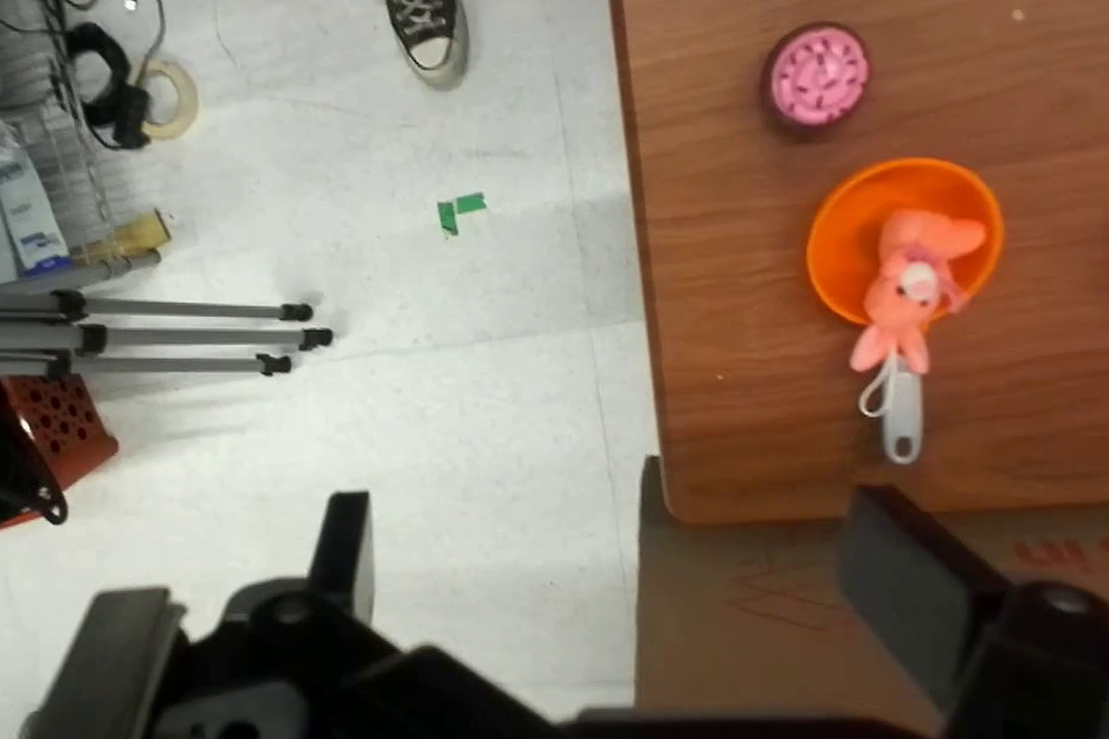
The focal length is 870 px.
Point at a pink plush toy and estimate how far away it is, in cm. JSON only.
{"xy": [926, 238], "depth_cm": 43.6}
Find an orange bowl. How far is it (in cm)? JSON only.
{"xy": [915, 181], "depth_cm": 44.7}
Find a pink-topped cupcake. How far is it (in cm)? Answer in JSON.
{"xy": [816, 75], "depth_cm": 41.9}
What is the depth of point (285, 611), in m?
0.113
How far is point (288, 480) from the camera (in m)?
1.488
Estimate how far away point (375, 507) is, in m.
1.467
